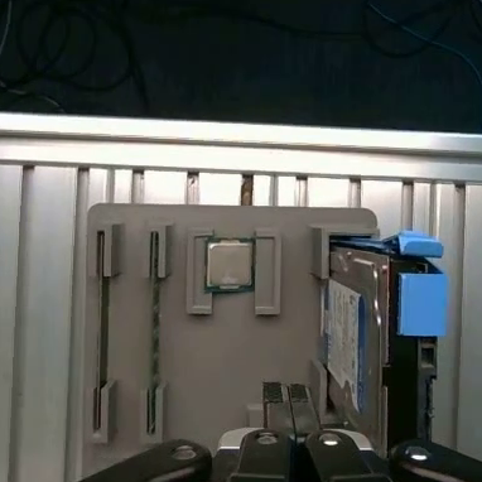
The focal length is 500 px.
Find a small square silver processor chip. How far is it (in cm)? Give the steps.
Location: (230, 256)
Endpoints: (229, 239), (229, 290)
Apparent size = 290 - 239 = 51 px
Actual size ≈ 3.6 cm
Depth = focal length * actual size / apparent size = 500 * 3.6 / 51 = 35.3 cm
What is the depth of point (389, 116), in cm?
120.9
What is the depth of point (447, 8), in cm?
122.2
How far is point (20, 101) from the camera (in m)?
1.18
